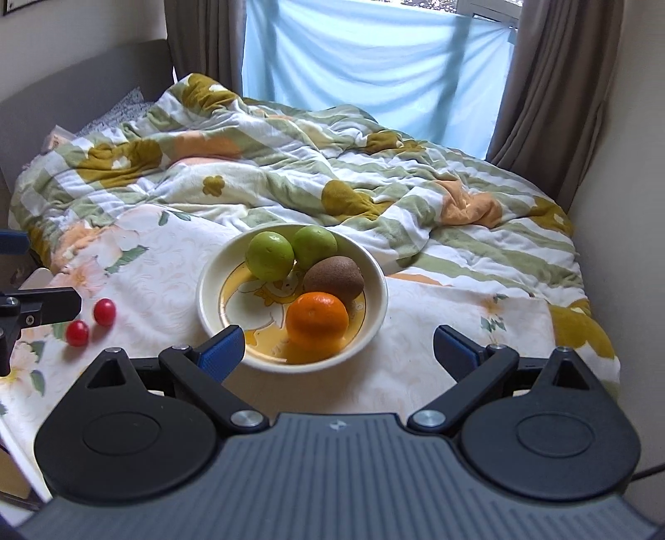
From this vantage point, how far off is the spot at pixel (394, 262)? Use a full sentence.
The scene depth at the spot at pixel (394, 262) is 61.7 cm.
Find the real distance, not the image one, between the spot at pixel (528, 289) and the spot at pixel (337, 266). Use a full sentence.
The distance from the spot at pixel (528, 289) to the spot at pixel (337, 266) is 52.7 cm.
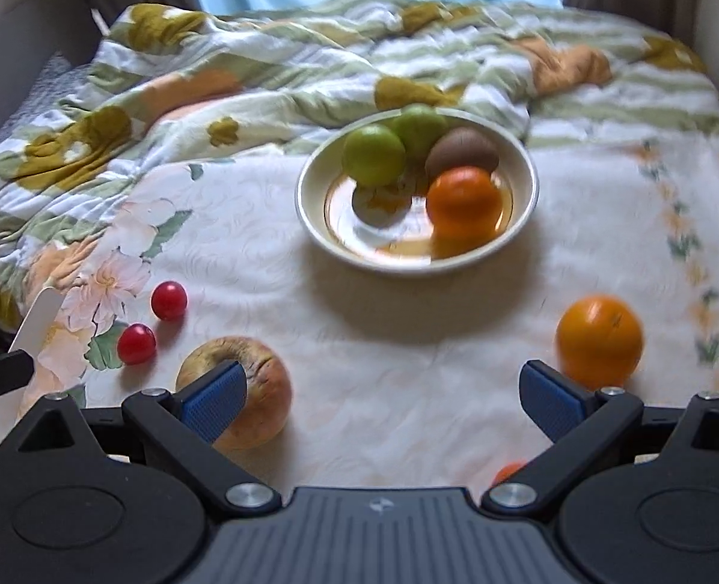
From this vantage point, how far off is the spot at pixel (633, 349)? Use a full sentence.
The scene depth at the spot at pixel (633, 349) is 22.6 cm.
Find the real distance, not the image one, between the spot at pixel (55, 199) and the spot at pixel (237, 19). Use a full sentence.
The distance from the spot at pixel (55, 199) to the spot at pixel (237, 19) is 76.7 cm.
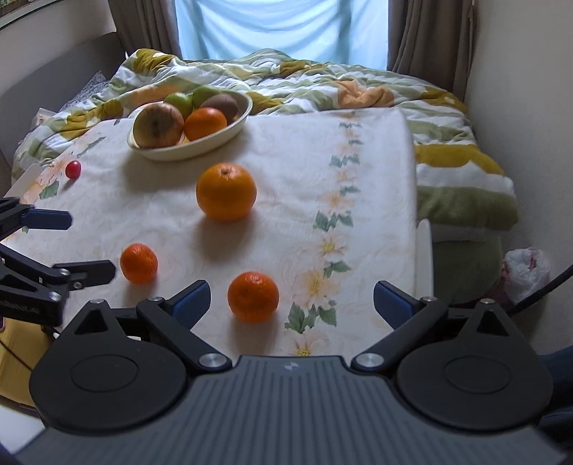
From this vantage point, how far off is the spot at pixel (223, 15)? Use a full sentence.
The scene depth at the spot at pixel (223, 15) is 121.9 cm.
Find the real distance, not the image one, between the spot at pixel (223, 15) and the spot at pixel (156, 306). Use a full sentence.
The distance from the spot at pixel (223, 15) to the spot at pixel (156, 306) is 173.0 cm.
